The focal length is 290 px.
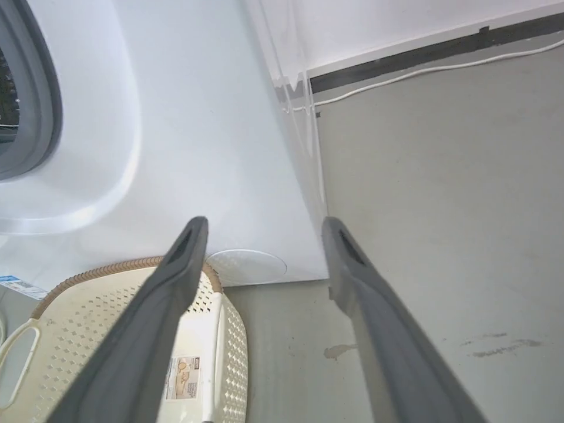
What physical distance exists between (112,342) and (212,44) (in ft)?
0.540

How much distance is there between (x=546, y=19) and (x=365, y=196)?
0.566m

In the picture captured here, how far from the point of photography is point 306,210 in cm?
29.1

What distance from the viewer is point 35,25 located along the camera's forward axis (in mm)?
170

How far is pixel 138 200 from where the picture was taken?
0.279 meters

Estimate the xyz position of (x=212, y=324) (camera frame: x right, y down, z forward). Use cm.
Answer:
(-6.9, 11.1, 27.8)

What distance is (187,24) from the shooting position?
0.508 feet

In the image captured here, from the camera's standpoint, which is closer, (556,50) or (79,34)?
(79,34)

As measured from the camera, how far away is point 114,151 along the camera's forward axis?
0.823 feet

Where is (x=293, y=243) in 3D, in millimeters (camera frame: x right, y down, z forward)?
(12, 37, 341)

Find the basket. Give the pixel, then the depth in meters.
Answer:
(77,335), 0.413 meters

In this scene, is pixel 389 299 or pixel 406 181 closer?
pixel 389 299

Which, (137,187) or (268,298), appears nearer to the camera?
(137,187)

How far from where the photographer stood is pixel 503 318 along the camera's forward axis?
37.2cm

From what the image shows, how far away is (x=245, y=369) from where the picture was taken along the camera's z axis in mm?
367

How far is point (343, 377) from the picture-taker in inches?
14.75

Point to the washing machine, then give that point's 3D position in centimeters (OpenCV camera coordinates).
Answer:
(176,117), at (-7.7, -6.9, 20.3)

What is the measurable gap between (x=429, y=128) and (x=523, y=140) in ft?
0.493

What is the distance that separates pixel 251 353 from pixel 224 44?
39.3cm
